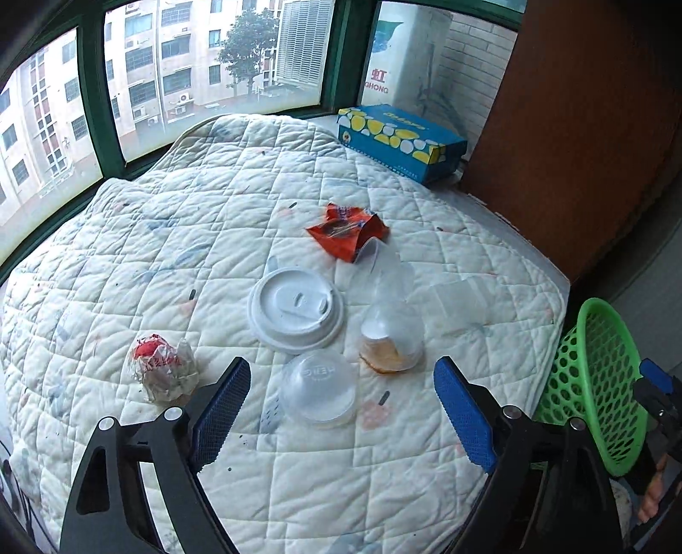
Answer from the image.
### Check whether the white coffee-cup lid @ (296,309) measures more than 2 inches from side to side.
Yes.

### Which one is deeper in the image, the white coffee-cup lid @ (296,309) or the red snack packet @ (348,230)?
The farther one is the red snack packet.

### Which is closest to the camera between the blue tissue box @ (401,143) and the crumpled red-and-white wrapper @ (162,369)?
The crumpled red-and-white wrapper is closest.

